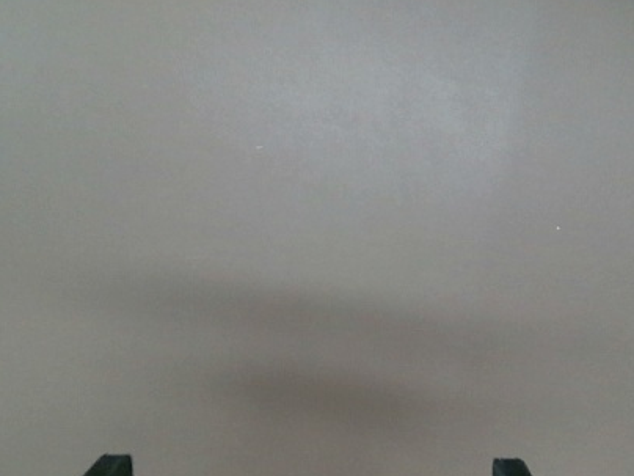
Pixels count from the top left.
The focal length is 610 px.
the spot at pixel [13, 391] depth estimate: 584 mm
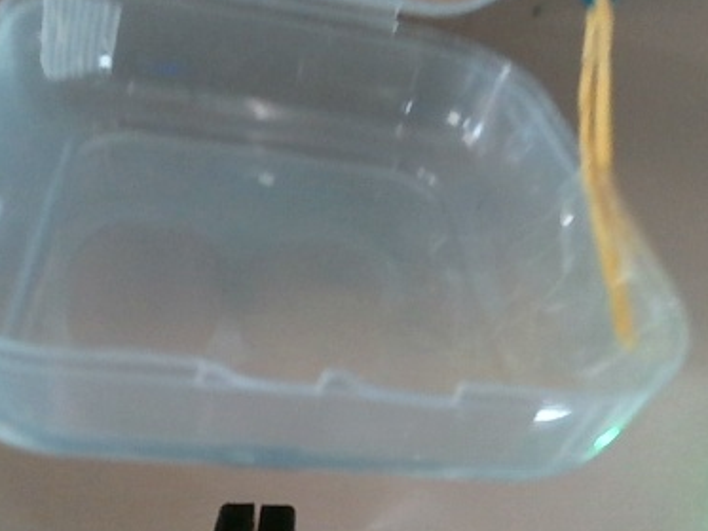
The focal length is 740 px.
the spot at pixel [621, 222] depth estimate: 263 mm
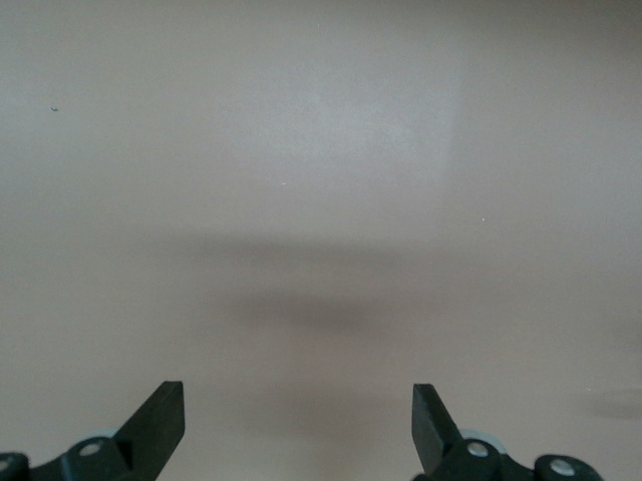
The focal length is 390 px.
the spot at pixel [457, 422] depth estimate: 587 mm
